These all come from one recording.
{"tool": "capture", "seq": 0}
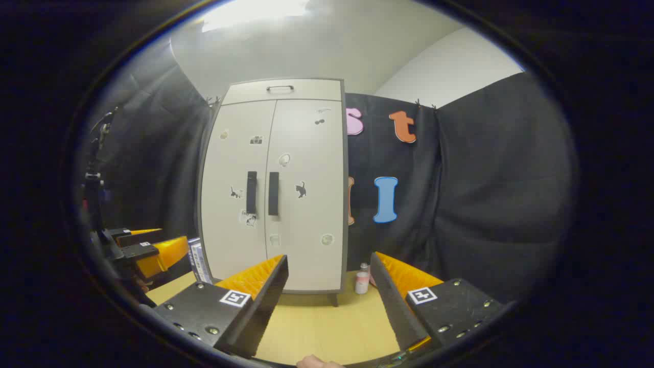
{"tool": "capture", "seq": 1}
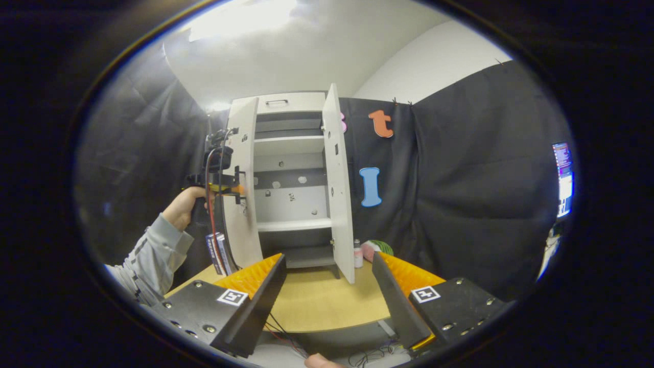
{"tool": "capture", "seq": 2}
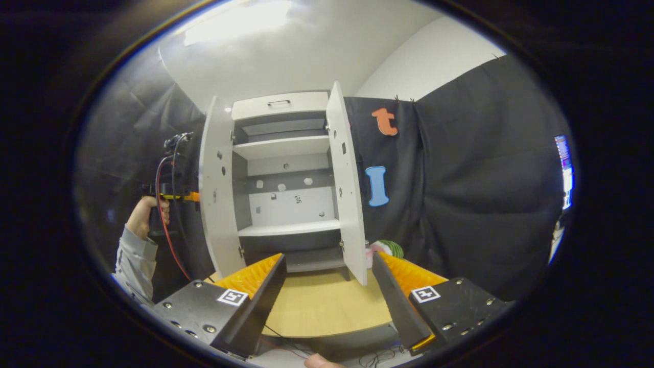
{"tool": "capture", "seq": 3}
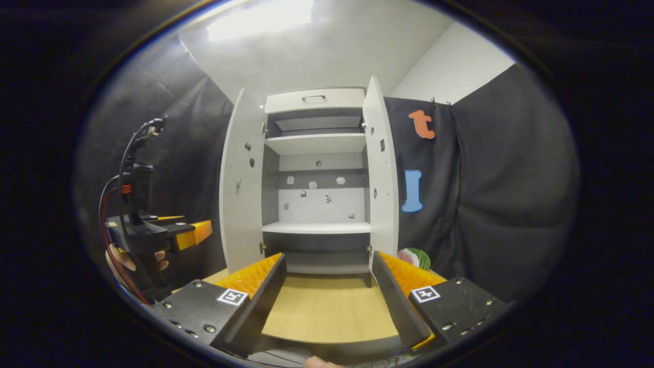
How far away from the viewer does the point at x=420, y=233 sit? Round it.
About 0.99 m.
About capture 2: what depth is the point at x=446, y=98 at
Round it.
About 0.76 m.
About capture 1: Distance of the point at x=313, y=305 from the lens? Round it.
About 0.48 m.
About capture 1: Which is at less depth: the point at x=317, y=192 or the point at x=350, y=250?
The point at x=350, y=250.
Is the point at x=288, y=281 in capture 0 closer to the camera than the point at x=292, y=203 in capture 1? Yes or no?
Yes.
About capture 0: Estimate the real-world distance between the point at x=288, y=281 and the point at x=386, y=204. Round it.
About 0.78 m.
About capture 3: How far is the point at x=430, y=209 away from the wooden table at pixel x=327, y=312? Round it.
About 0.96 m.
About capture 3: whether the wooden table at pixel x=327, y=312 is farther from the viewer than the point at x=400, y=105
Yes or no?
No.
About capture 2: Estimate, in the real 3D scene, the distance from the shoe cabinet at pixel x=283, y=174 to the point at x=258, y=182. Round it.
About 0.16 m.
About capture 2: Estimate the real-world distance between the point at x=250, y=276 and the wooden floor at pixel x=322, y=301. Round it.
About 0.61 m.
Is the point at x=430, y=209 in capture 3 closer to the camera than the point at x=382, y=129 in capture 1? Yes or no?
Yes.
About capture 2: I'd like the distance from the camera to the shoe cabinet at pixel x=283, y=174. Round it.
About 0.96 m.
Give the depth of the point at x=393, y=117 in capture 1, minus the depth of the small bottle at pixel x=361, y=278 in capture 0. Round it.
0.52 m.
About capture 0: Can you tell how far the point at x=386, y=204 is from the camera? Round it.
About 1.01 m.
